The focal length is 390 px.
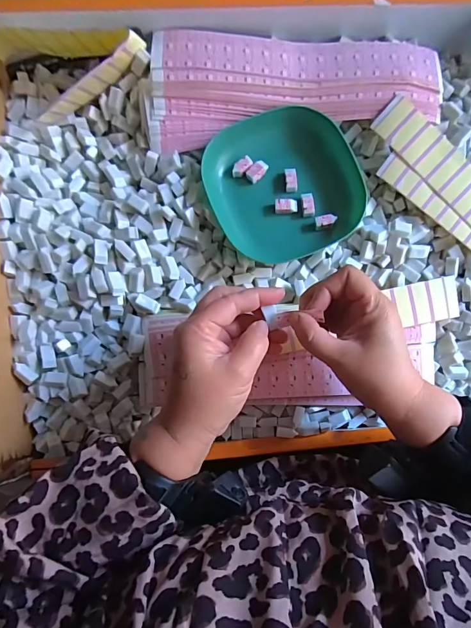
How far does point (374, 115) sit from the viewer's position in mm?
380

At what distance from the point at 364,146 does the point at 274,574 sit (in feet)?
1.244

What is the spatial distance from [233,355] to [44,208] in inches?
9.50

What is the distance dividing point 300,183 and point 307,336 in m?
0.183

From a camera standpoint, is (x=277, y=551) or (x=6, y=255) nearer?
(x=277, y=551)

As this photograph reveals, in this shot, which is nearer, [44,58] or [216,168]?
[216,168]

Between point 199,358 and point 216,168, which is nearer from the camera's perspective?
point 199,358

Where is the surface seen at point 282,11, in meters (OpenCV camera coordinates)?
(0.048, -0.264, 0.388)

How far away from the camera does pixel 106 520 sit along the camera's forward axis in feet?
0.818

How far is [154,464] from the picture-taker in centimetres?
26.5

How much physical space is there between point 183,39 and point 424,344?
357mm

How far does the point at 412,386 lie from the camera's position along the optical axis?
0.868ft

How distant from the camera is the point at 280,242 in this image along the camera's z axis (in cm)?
38.3

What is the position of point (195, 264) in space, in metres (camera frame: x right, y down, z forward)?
(-0.034, -0.042, 0.393)

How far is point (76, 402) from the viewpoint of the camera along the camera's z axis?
1.227ft

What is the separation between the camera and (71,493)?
0.259m

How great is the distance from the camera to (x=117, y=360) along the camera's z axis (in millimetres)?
375

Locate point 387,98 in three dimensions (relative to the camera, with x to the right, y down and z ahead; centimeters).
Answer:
(14.5, -19.5, 37.6)

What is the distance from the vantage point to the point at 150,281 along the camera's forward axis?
37.5cm

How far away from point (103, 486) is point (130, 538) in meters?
0.040

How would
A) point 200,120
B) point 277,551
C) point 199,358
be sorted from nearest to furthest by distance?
point 277,551 < point 199,358 < point 200,120

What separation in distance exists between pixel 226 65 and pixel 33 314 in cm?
28.3

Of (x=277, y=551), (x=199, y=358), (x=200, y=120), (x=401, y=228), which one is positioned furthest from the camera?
(x=200, y=120)
